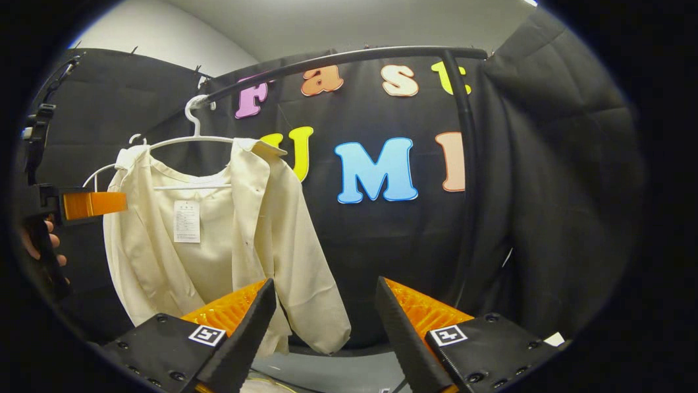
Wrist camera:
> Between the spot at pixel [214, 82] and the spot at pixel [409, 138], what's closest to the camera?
the spot at pixel [409, 138]
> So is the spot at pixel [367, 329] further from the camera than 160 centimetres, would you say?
no
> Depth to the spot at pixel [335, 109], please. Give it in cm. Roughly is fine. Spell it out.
ninety centimetres
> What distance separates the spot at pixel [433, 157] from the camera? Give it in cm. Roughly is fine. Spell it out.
eighty-five centimetres
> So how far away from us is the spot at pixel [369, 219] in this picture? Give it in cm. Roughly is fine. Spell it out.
eighty-nine centimetres
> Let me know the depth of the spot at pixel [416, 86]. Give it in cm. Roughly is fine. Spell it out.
eighty-five centimetres
